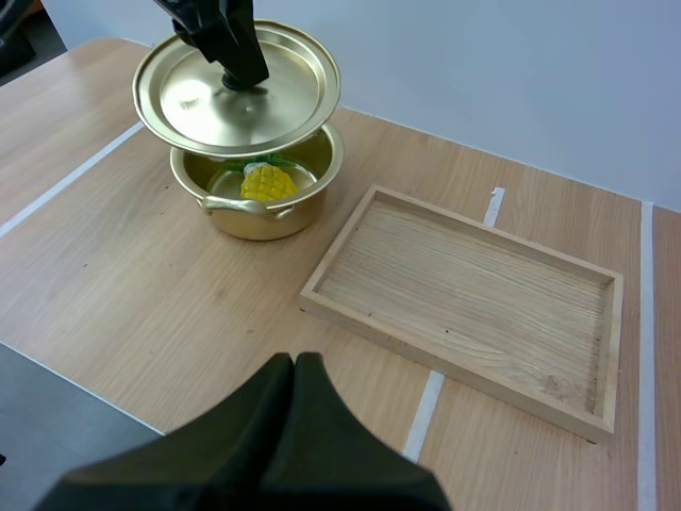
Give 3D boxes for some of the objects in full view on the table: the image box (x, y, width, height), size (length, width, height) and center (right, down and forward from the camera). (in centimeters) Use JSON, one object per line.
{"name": "wooden tray", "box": [301, 187, 321, 255], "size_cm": [25.8, 16.3, 2.5], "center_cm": [11.5, 3.5, 37.8]}

